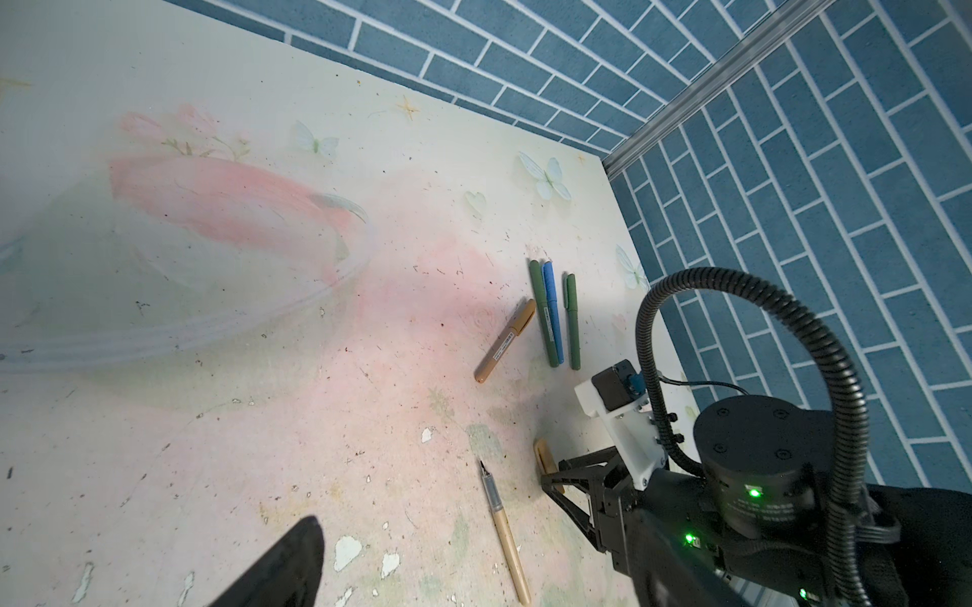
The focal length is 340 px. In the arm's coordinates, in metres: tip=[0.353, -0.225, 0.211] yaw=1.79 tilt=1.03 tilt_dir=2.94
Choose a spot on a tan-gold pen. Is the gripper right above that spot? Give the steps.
Tan-gold pen: pixel (521, 321)
Spot straight below the gripper: (311, 514)
Gap right in the image ~ 0.198 m
Gap up in the image ~ 0.189 m
Image right, in the arm's axes = (cos(yaw), sin(yaw)) = (cos(1.79), sin(1.79)) = (-0.217, 0.976)
Image up, in the arm's axes = (-sin(yaw), cos(yaw)) = (-0.976, -0.217)
Move = gap right * image right + gap up * image up = 0.198 * (-0.217, 0.976) + 0.189 * (-0.976, -0.217) = (-0.227, 0.152) m
Target = tip + move = (0.353, -0.225) + (-0.227, 0.152) = (0.126, -0.073) m
Length of the move = sqrt((-0.227)**2 + 0.152**2) = 0.273 m
Lined up (within 0.02 m)? 0.273 >= 0.02, so no
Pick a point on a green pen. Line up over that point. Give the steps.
Green pen: pixel (534, 264)
Spot straight below the gripper: (311, 514)
Gap right in the image ~ 0.228 m
Gap up in the image ~ 0.278 m
Image right, in the arm's axes = (cos(yaw), sin(yaw)) = (cos(1.79), sin(1.79)) = (-0.217, 0.976)
Image up, in the arm's axes = (-sin(yaw), cos(yaw)) = (-0.976, -0.217)
Move = gap right * image right + gap up * image up = 0.228 * (-0.217, 0.976) + 0.278 * (-0.976, -0.217) = (-0.321, 0.162) m
Target = tip + move = (0.353, -0.225) + (-0.321, 0.162) = (0.032, -0.063) m
Length of the move = sqrt((-0.321)**2 + 0.162**2) = 0.360 m
Lined up before moving (within 0.02 m)? 0.360 >= 0.02, so no
